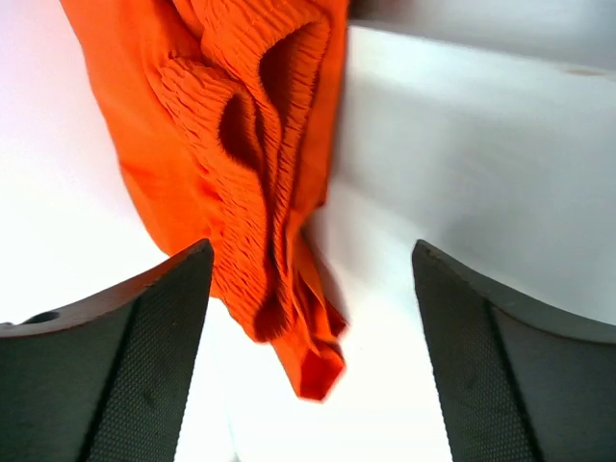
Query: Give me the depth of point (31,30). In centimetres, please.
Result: Around 27.9cm.
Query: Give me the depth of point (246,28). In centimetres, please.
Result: Around 14.2cm.
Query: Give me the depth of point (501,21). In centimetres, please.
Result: Around 13.2cm.
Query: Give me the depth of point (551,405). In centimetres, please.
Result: Around 6.4cm.
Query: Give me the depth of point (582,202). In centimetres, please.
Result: Around 12.5cm.
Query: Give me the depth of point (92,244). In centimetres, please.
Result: Around 36.2cm.
